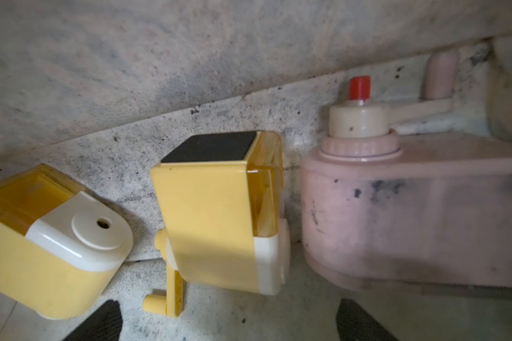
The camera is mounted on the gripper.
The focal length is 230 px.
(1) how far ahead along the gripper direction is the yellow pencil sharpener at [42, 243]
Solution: 1.4 in.
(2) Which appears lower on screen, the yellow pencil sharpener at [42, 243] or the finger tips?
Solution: The finger tips.
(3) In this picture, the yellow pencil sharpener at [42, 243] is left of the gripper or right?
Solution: Left.
